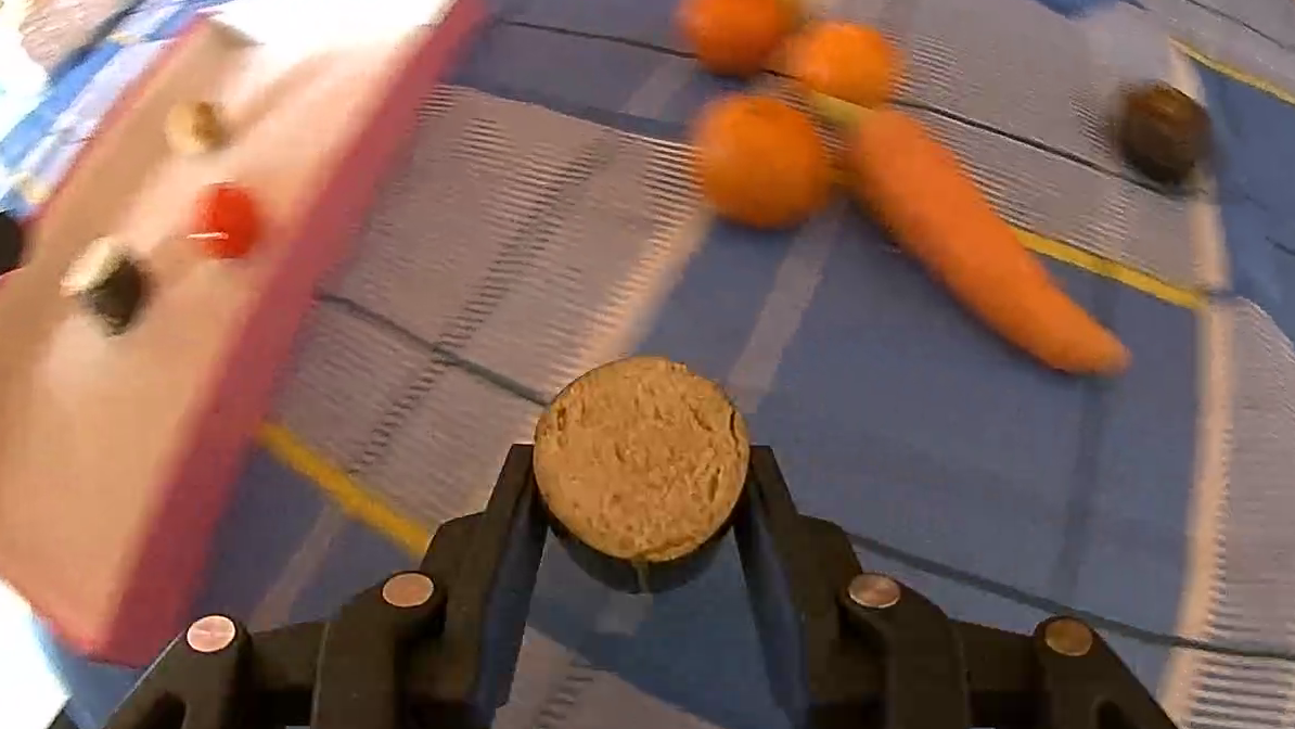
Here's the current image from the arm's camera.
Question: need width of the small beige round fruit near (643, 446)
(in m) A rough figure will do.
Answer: 0.03 m

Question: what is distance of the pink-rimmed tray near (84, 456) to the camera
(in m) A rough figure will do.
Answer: 0.18 m

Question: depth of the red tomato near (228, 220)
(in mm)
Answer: 204 mm

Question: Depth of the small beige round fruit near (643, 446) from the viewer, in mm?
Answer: 105 mm

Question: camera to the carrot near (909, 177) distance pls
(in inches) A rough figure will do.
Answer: 7 in

